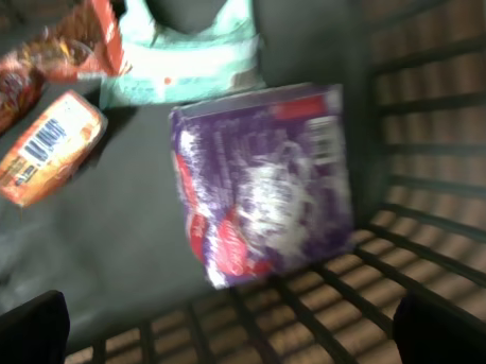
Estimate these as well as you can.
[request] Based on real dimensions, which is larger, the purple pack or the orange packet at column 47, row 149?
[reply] the purple pack
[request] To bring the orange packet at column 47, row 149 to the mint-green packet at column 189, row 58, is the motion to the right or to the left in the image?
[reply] right
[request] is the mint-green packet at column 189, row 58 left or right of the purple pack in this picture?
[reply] left
